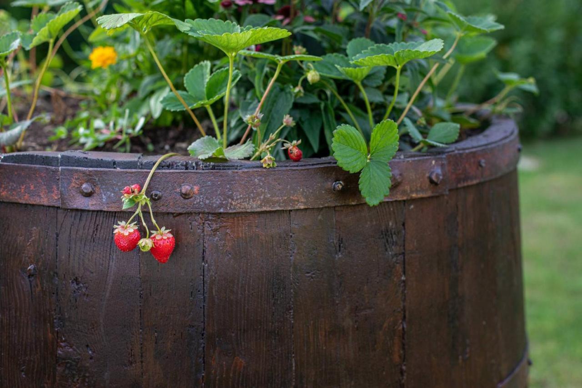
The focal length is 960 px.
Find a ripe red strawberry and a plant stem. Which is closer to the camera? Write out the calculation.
Ripe red strawberry: at (162, 244), depth ≈ 79.2 cm
Plant stem: at (36, 90), depth ≈ 98.8 cm
Comparison: 79.2 < 98.8
Closer to the camera: ripe red strawberry
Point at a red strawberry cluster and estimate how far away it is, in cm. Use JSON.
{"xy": [133, 234], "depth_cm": 78.7}
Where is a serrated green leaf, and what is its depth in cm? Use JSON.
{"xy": [232, 33], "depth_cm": 78.2}
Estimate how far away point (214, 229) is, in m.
0.82
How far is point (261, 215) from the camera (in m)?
0.83
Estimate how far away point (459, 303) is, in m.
0.93
